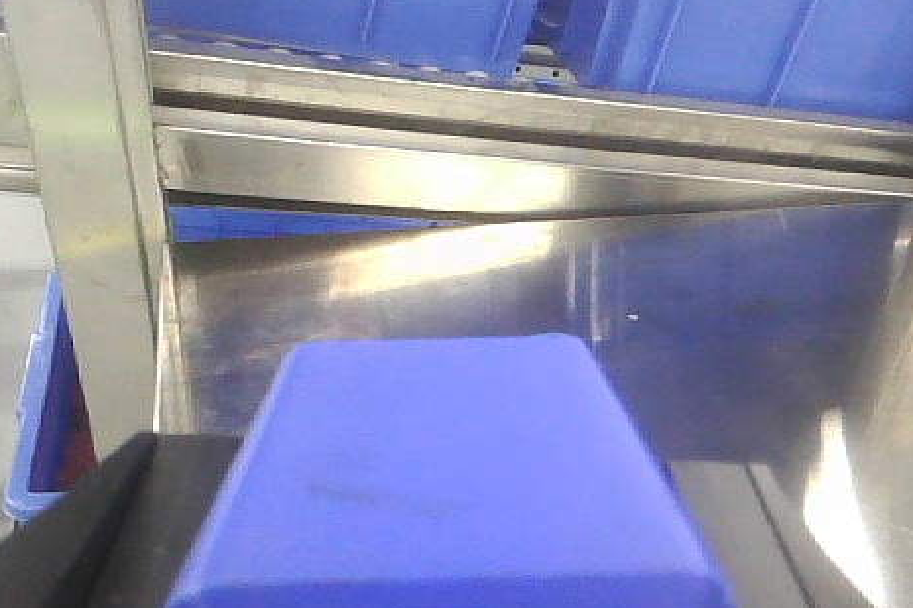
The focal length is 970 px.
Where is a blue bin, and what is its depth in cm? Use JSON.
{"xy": [449, 583], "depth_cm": 7.0}
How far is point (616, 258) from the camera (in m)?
0.596
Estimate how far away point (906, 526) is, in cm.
42.6
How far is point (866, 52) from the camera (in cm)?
69.6
